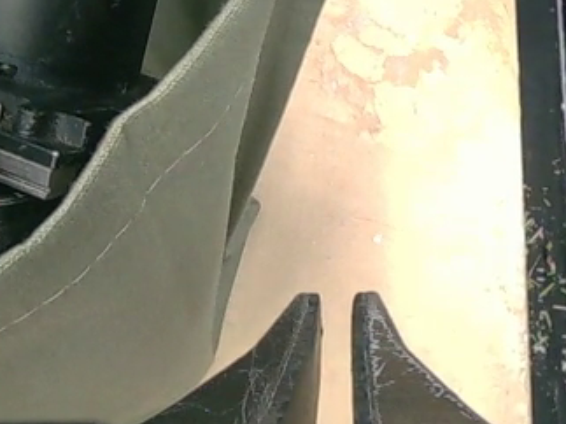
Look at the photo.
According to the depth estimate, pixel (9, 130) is 14.9 centimetres from the camera.
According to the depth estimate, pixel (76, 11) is 16.6 centimetres from the camera.
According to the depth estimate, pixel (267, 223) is 43.9 centimetres from the camera.
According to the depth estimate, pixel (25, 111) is 14.8 centimetres from the camera.
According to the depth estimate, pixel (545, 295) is 43.9 centimetres from the camera.
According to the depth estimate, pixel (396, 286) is 42.5 centimetres from the camera.
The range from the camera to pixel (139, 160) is 15.8 centimetres.
